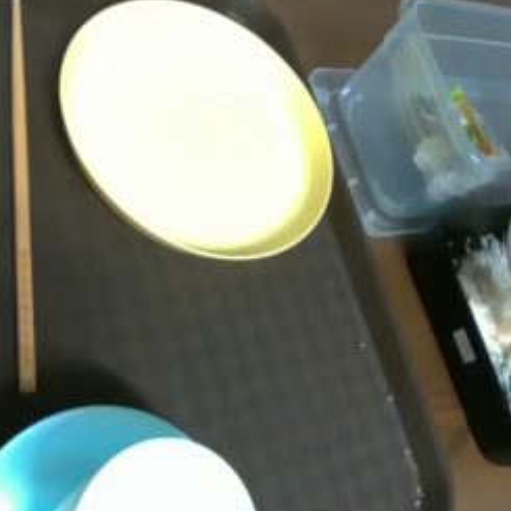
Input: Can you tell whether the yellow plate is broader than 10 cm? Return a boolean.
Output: True
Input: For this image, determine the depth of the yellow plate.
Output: It's roughly 43.8 cm from the lens.
